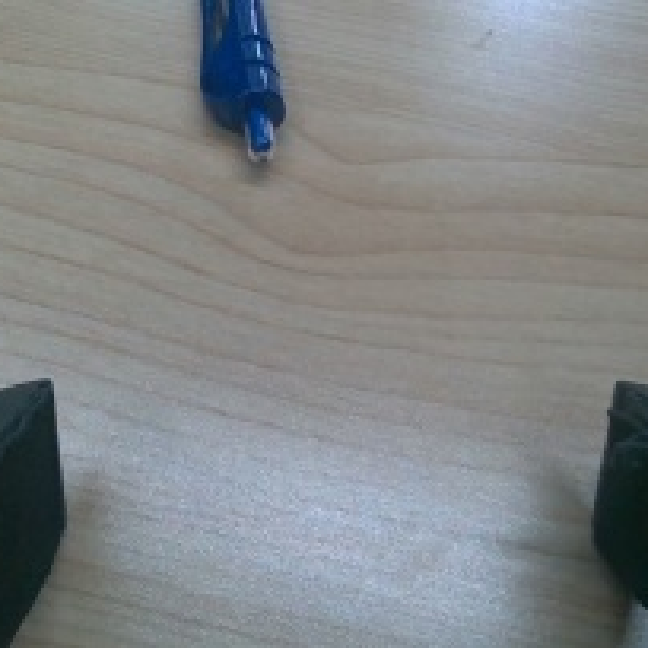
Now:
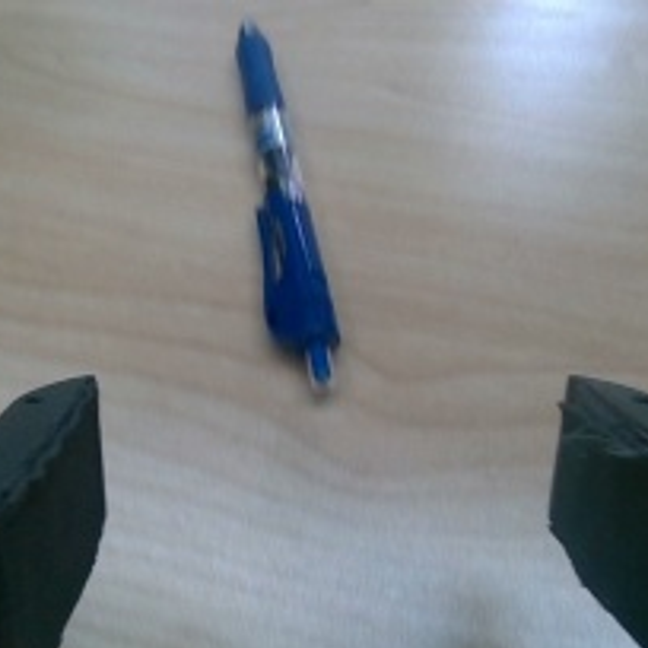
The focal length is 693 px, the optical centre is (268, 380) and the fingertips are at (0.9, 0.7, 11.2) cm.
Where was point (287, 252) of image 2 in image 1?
[229, 14]
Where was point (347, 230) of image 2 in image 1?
[301, 11]
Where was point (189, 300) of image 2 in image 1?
[116, 75]
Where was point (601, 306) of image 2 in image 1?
[580, 100]
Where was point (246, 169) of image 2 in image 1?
out of view
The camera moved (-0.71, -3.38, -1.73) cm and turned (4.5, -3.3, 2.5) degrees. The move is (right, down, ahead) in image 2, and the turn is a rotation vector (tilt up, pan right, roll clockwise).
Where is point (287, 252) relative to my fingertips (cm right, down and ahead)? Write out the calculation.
Match in image 1: (229, 14)
Lens distortion: small
Corrected for the turn = (229, 14) rotated by (-4.5, 3.3, -2.5) degrees = (256, 83)
Parallax in y = 83 - 252 = -169 px
Pixels from centre = 83 - 380 = -297 px
Depth = (focal length · move down - pixels from centre · move ahead) / parallax = (693 · (-3.38) - (-297) · (-1.73)) / (-169) = (-2342.34 - 513.81) / (-169) = -2856.15 / (-169) = 16.9 cm
Right of the camera = (x - centre x) · depth / focal length = (287 - 268) · 16.9 / 693 = 0.5 cm
Down from the camera = (y - centre y) · depth / focal length = (252 - 380) · 16.9 / 693 = -3.1 cm
From the fingertips = (right, down, depth) - fingertips = (0.5, -3.1, 16.9) - (0.9, 0.7, 11.2) = (-0.4, -3.8, 5.7) cm
Is that point where the fingertips would close? no
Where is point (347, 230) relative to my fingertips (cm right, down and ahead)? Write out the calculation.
Match in image 1: (301, 11)
Lens distortion: small
Corrected for the turn = (301, 11) rotated by (-4.5, 3.3, -2.5) degrees = (325, 75)
Parallax in y = 75 - 230 = -155 px
Pixels from centre = 75 - 380 = -305 px
Depth = (focal length · move down - pixels from centre · move ahead) / parallax = (693 · (-3.38) - (-305) · (-1.73)) / (-155) = (-2342.34 - 527.65) / (-155) = -2869.99 / (-155) = 18.5 cm
Right of the camera = (x - centre x) · depth / focal length = (347 - 268) · 18.5 / 693 = 2.1 cm
Down from the camera = (y - centre y) · depth / focal length = (230 - 380) · 18.5 / 693 = -4.0 cm
From the fingertips = (right, down, depth) - fingertips = (2.1, -4.0, 18.5) - (0.9, 0.7, 11.2) = (1.2, -4.7, 7.3) cm
Is that point where the fingertips would close? no
